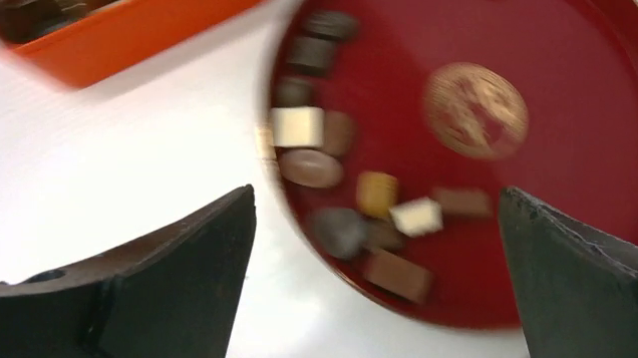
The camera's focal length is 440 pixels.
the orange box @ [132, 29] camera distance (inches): 11.3
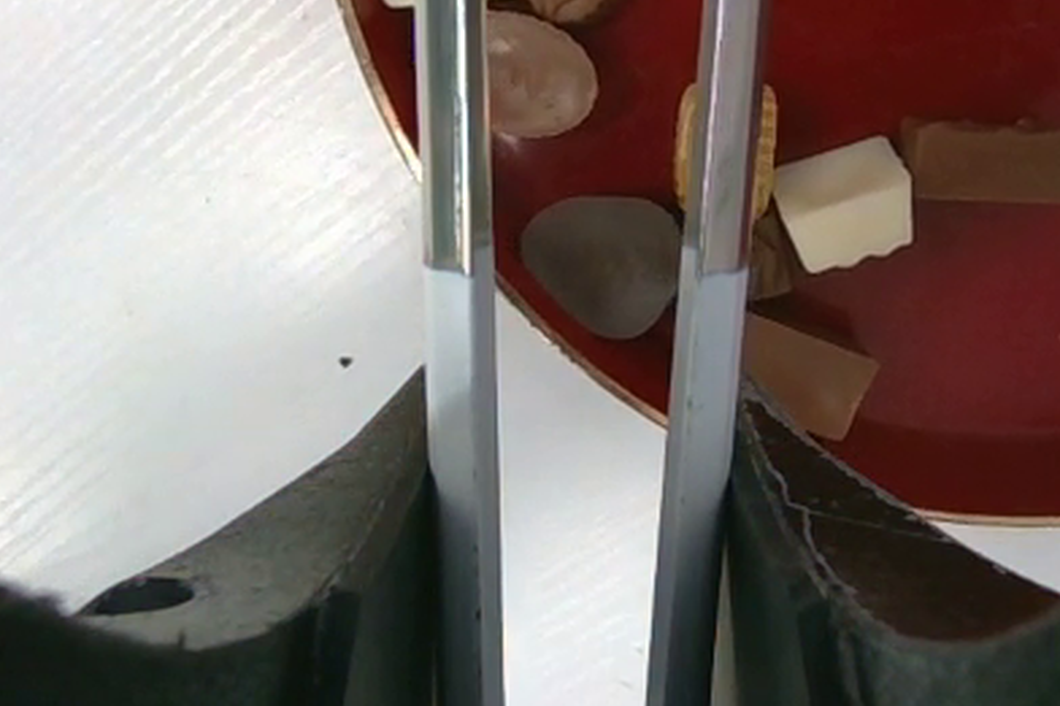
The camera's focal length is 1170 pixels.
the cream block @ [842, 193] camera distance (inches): 9.4
